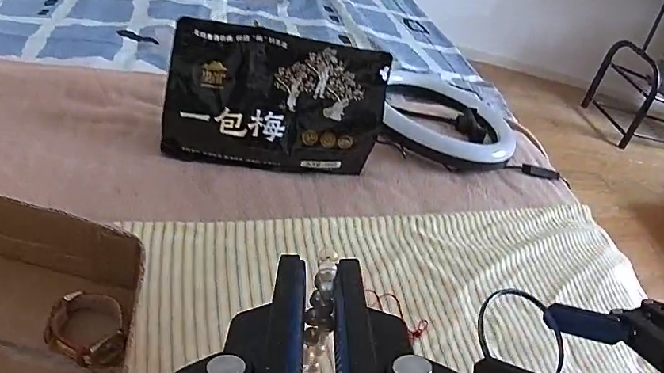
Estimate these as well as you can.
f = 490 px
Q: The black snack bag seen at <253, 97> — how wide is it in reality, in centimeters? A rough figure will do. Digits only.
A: 15
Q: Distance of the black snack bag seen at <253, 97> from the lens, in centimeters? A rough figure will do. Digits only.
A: 50
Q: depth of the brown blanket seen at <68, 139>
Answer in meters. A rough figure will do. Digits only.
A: 0.48
